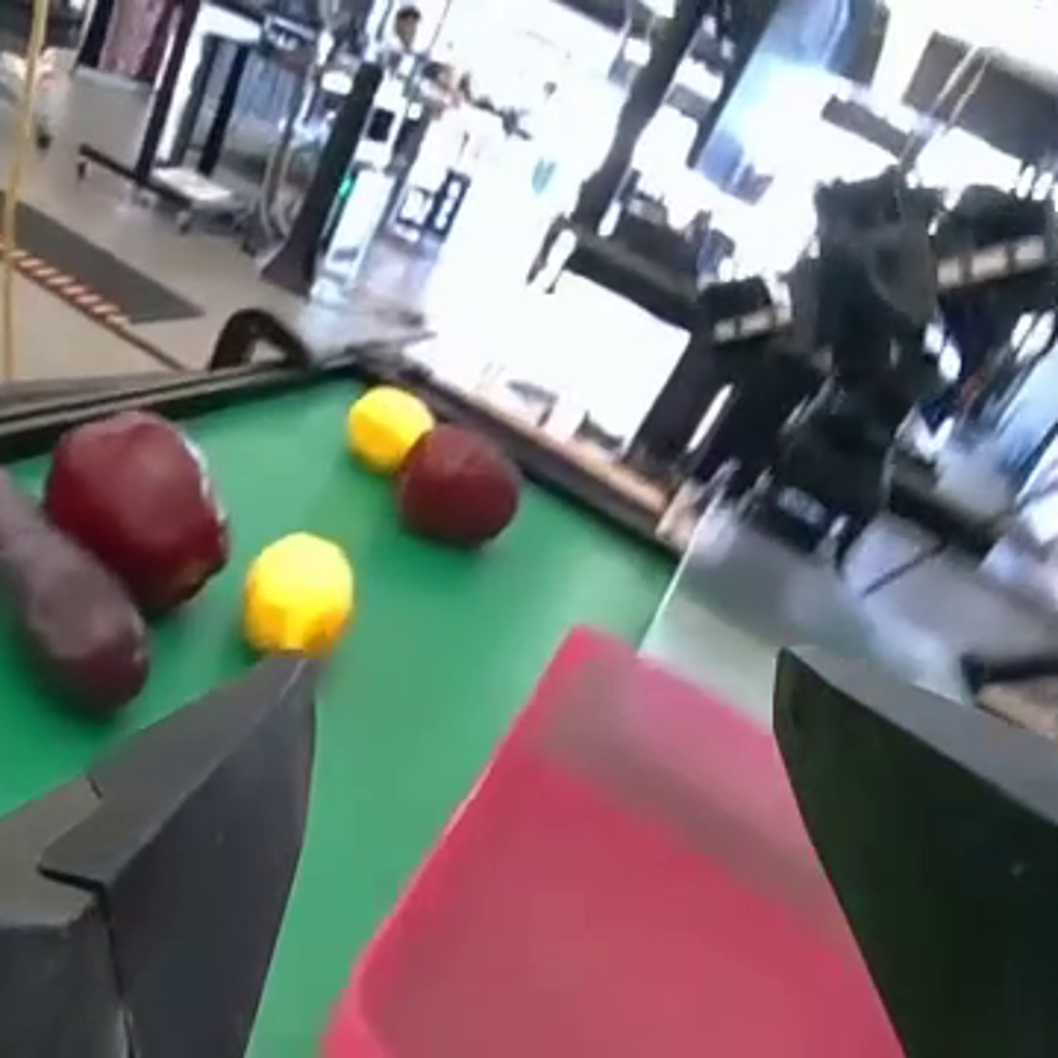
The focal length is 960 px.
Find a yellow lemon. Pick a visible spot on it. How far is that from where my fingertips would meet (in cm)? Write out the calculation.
Where the fingertips would meet: pixel (540, 706), depth ≈ 11.0 cm
Yellow lemon: pixel (298, 589), depth ≈ 40.3 cm
Forward = object depth - fingertip depth = 40.3 - 11.0 = 29.3 cm
Right of the fingertips ≈ -7.5 cm
Down from the fingertips ≈ 0.2 cm
Distance = √(forward² + right² + down²) = √(29.3² + (-7.5)² + 0.2²) = 30.2 cm
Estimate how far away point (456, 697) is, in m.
0.457
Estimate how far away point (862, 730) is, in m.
0.086
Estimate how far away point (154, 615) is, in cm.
41.0
